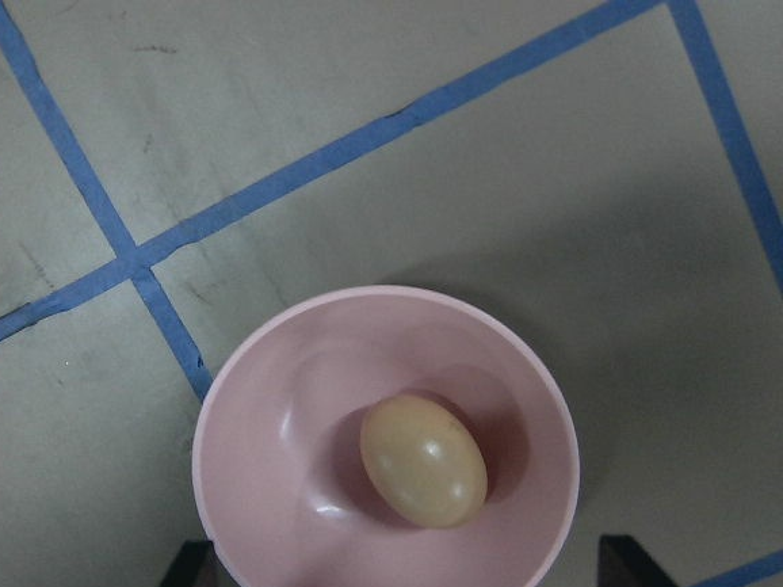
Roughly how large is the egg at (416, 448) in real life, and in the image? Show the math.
Actual span: about 5.5 cm
Edges: (391, 397), (455, 525)
Apparent span = sqrt((455 - 391)^2 + (525 - 397)^2) = 143 px
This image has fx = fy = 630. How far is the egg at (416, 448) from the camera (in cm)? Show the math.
Distance = focal length * actual span / apparent span = 630 * 5.5 / 143 = 24.2 cm
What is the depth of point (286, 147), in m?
0.257
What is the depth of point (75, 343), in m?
0.279
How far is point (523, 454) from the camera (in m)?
0.239
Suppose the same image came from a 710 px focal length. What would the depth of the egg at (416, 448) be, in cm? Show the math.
Distance = focal length * actual span / apparent span = 710 * 5.5 / 143 = 27.3 cm
